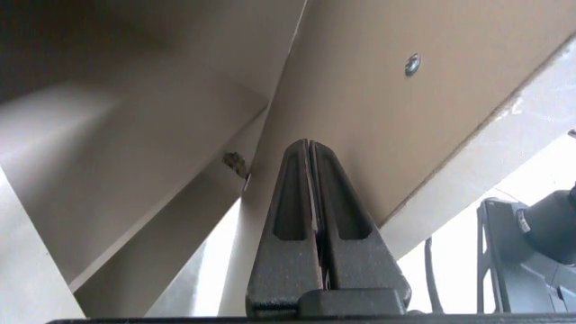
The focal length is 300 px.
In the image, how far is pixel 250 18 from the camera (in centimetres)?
42.4

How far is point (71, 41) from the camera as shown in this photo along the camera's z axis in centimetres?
44.6

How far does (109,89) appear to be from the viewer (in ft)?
1.308

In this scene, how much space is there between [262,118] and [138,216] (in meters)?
0.280

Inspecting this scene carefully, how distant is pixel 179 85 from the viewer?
45.0 cm

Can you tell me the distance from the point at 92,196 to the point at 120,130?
0.331ft

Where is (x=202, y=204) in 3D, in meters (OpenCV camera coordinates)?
(-0.183, 0.084, 0.634)

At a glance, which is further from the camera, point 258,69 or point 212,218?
point 212,218

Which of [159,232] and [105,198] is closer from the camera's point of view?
[105,198]

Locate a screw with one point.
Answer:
(413, 64)

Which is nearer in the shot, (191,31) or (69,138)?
(69,138)

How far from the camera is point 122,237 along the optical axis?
0.889 ft

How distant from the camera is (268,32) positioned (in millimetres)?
426

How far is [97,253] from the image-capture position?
0.829 ft

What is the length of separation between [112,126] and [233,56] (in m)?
0.216

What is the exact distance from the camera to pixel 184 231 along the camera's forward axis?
58.3 cm

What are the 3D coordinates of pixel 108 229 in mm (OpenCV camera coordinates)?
(-167, 60, 270)

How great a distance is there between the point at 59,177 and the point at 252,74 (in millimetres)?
301
